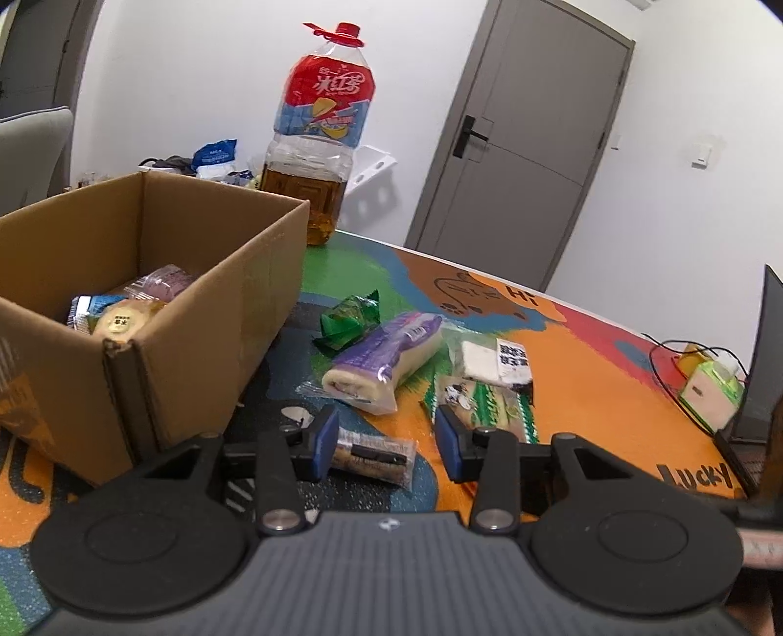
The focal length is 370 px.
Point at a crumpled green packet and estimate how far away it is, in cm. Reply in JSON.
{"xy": [353, 318], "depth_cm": 25.7}
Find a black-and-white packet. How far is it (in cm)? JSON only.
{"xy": [495, 359], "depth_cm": 28.1}
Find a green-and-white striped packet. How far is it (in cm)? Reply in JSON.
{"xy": [482, 406], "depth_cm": 23.2}
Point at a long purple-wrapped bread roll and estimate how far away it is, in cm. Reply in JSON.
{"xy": [381, 362], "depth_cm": 22.1}
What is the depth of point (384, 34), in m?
1.386
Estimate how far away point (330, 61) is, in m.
0.327
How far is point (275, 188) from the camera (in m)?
0.397
